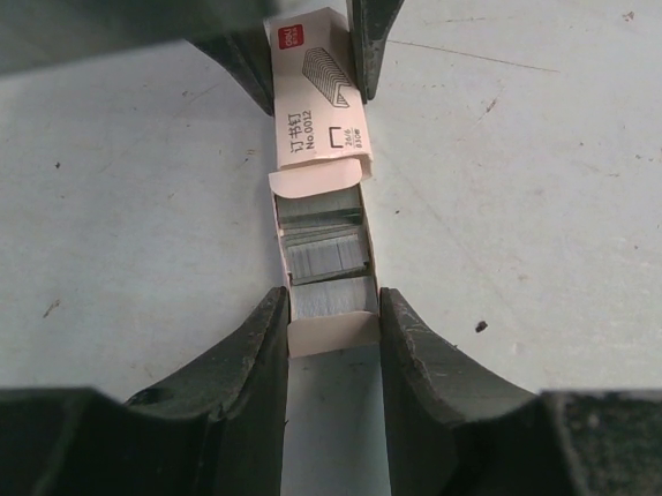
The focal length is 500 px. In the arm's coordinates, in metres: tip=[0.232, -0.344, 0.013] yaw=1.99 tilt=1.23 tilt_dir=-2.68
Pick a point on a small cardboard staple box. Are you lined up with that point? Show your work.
Small cardboard staple box: pixel (320, 117)
Going straight down, the gripper lands at: (336, 298)
Error right in the picture ≈ -0.003 m
Error up in the picture ≈ 0.053 m
Picture right, in the arm's axes = (cos(yaw), sin(yaw)) = (cos(1.99), sin(1.99)) = (-0.407, 0.913)
Picture up, in the arm's axes = (-sin(yaw), cos(yaw)) = (-0.913, -0.407)
Move = error right × picture right + error up × picture up = -0.003 × (-0.407, 0.913) + 0.053 × (-0.913, -0.407) = (-0.047, -0.024) m
Goal = tip + move = (0.232, -0.344) + (-0.047, -0.024) = (0.185, -0.368) m
Length of the move = √((-0.047)² + (-0.024)²) = 0.053 m
Lined up (within 0.02 m)? 0.053 ≥ 0.02, so no
